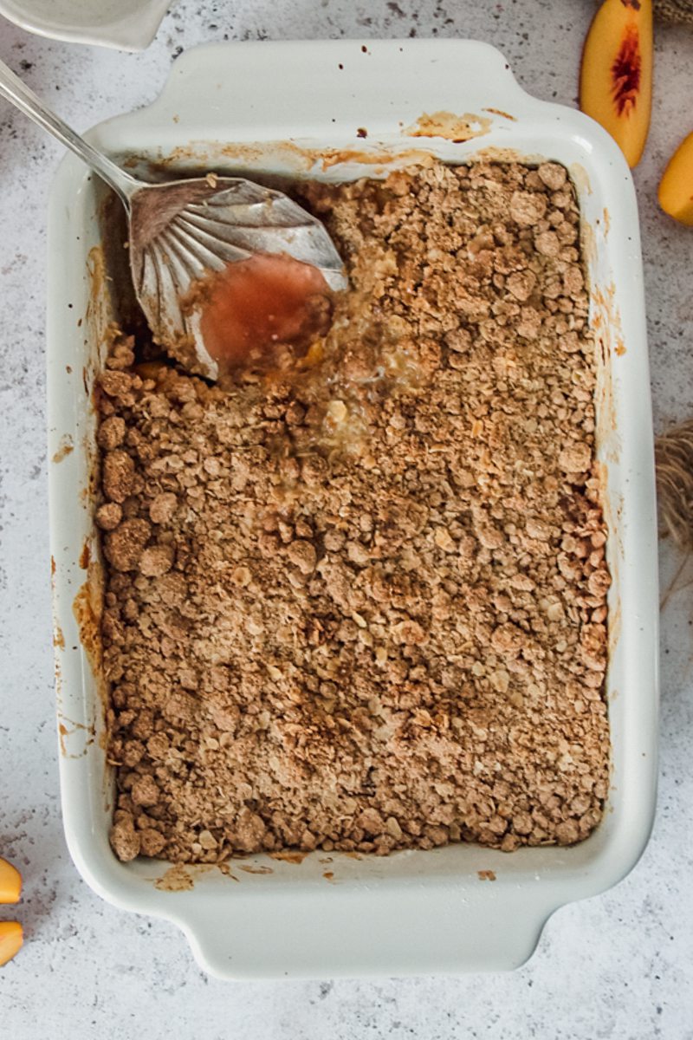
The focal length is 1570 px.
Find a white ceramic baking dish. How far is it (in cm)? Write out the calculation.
Location: (332, 142)
Endpoints: (346, 48), (368, 972)
Size in pixels = sqrt((368 - 346)^2 + (972 - 48)^2) = 924 px
Actual size: about 33.5 cm
Distance = focal length * actual size / size in pixels = 1570 * 33.5 / 924 = 56.9 cm
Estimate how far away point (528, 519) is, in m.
0.587
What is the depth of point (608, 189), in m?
0.575
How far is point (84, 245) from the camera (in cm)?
57.5
